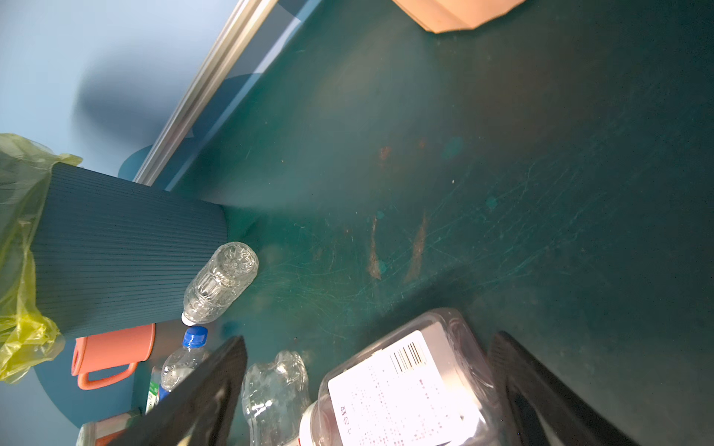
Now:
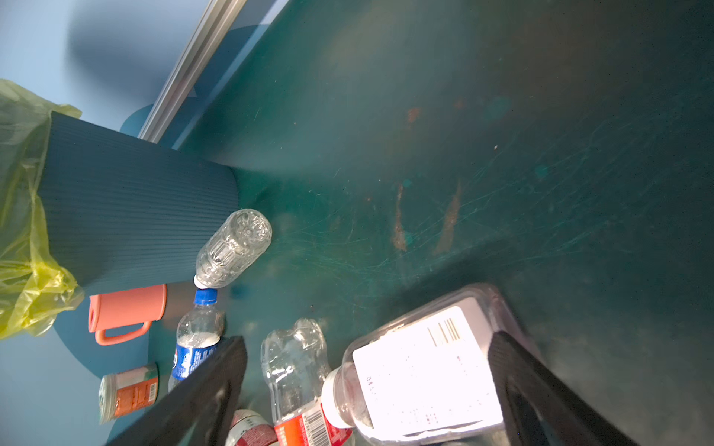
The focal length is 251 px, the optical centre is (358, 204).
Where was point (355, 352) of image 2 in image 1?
[330, 382]
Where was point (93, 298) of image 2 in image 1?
[79, 339]
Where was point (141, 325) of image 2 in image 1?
[126, 366]
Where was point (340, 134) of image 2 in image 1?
[321, 171]
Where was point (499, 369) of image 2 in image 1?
on the gripper
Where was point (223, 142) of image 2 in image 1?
[217, 179]
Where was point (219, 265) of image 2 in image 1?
[206, 299]
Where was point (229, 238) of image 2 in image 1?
[215, 270]
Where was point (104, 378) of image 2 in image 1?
[83, 427]
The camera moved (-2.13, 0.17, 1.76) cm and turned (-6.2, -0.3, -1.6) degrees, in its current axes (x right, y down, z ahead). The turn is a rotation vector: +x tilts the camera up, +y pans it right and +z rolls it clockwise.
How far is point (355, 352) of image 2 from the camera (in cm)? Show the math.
Match in image 1: (330, 382)
Lens distortion: small, but non-square pixels can throw off triangulation
Depth by eye: about 18.9 cm
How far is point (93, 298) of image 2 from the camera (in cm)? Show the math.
Match in image 1: (79, 339)
Lens distortion: small, but non-square pixels can throw off triangulation
Depth by eye: about 52.3 cm
